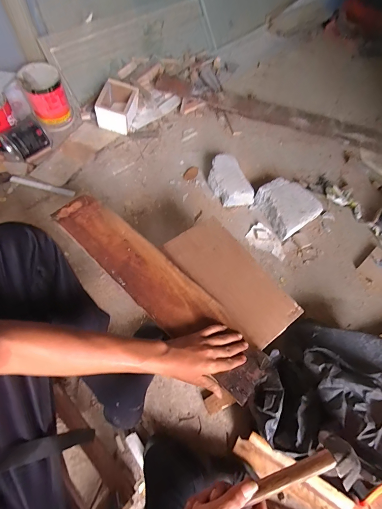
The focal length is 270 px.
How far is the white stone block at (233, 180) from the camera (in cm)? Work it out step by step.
Opposite edges: (218, 154), (248, 206)
Physical span ≈ 22.5 cm
Span in the image = sqrt((248 - 218)^2 + (206 - 154)^2) = 60 px
Distance from the camera = focal length * physical span / span in the image = 270 * 22.5 / 60 = 101.2 cm
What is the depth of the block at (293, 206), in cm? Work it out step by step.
Opposite edges: (266, 183), (300, 229)
Physical span ≈ 20.8 cm
Span in the image = sqrt((300 - 266)^2 + (229 - 183)^2) = 57 px
Distance from the camera = focal length * physical span / span in the image = 270 * 20.8 / 57 = 98.5 cm
